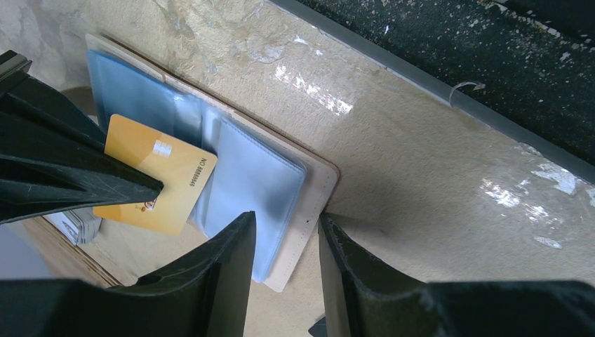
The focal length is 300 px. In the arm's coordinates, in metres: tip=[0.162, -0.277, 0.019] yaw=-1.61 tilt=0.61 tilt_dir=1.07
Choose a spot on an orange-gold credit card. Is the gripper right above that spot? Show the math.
Orange-gold credit card: pixel (164, 157)
Where the gripper would land: (292, 214)
Offset right in the picture ~ -0.071 m
Offset up in the picture ~ 0.018 m
Picture right, in the arm's axes = (cos(yaw), sin(yaw)) = (cos(-1.61), sin(-1.61)) = (-0.039, -0.999)
Picture up, in the arm's axes = (-sin(yaw), cos(yaw)) = (0.999, -0.039)
Move = offset right * picture right + offset up * picture up = -0.071 * (-0.039, -0.999) + 0.018 * (0.999, -0.039) = (0.021, 0.070) m
Target = tip + move = (0.162, -0.277) + (0.021, 0.070) = (0.183, -0.207) m
Distance to move = sqrt(0.021**2 + 0.070**2) = 0.073 m
Lined up (within 0.02 m)? 0.073 >= 0.02, so no
